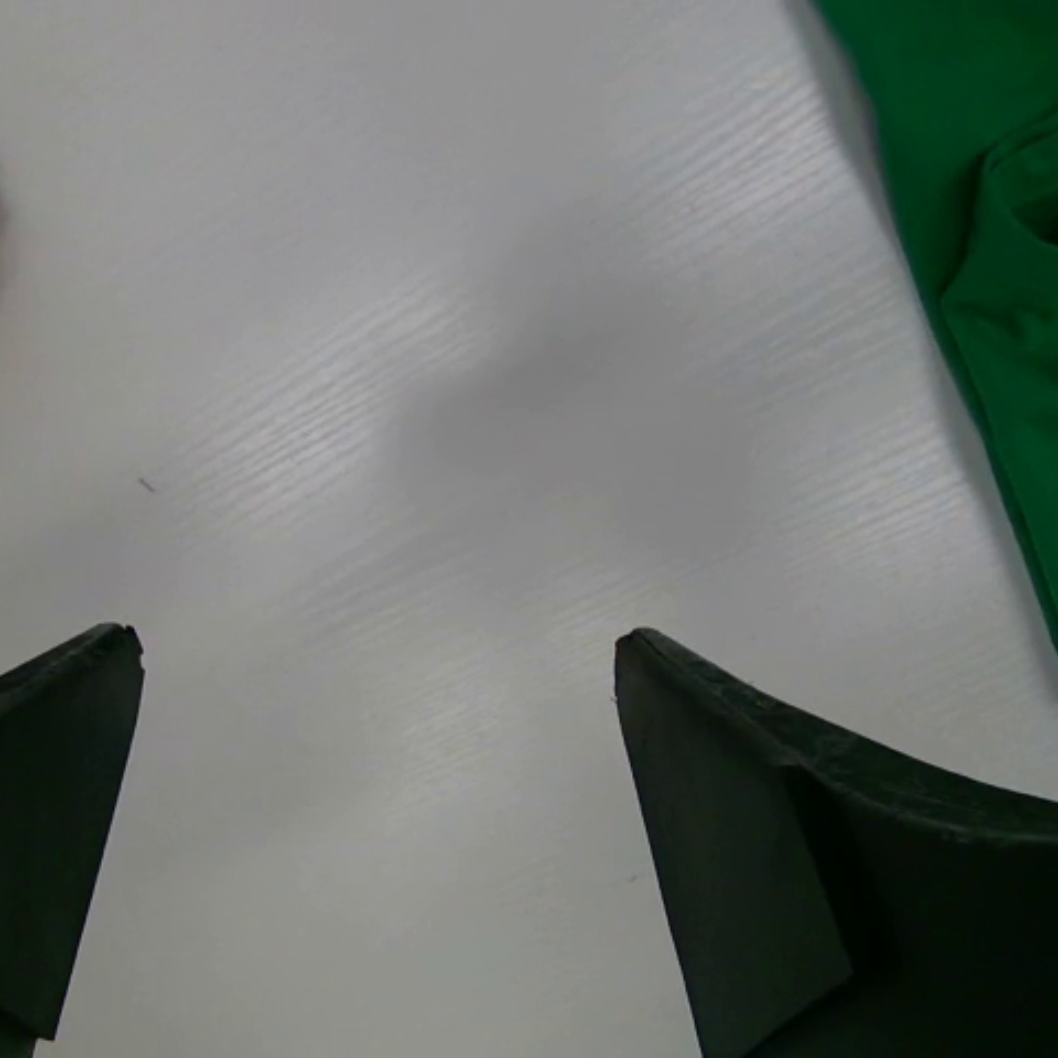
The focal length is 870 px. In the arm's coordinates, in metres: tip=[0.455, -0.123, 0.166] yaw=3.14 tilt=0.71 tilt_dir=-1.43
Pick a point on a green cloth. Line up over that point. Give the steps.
Green cloth: at (988, 89)
Going straight down, the gripper lands at: (445, 508)
Error right in the image ≈ 0.154 m
Error up in the image ≈ 0.122 m
Image right, in the arm's axes = (cos(yaw), sin(yaw)) = (cos(3.14), sin(3.14)) = (-1.000, 0.002)
Image up, in the arm's axes = (-sin(yaw), cos(yaw)) = (-0.002, -1.000)
Move = error right × image right + error up × image up = 0.154 × (-1.000, 0.002) + 0.122 × (-0.002, -1.000) = (-0.154, -0.122) m
New position = tip + move = (0.455, -0.123) + (-0.154, -0.122) = (0.301, -0.245) m
Length of the move = √((-0.154)² + (-0.122)²) = 0.196 m
Lined up already (within 0.02 m)? 0.196 ≥ 0.02, so no
